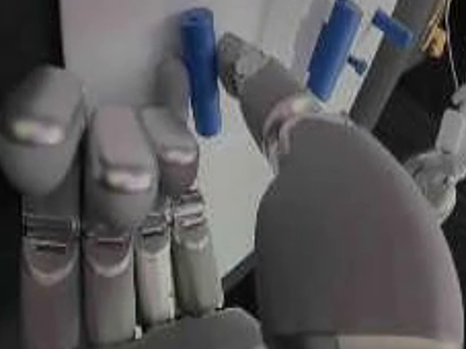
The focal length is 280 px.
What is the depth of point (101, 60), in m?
0.10
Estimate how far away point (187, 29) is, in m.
0.11
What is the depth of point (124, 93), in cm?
11.4
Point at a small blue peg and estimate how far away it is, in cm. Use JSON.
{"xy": [198, 68], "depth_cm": 12.8}
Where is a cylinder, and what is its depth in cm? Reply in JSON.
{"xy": [337, 40], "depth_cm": 16.5}
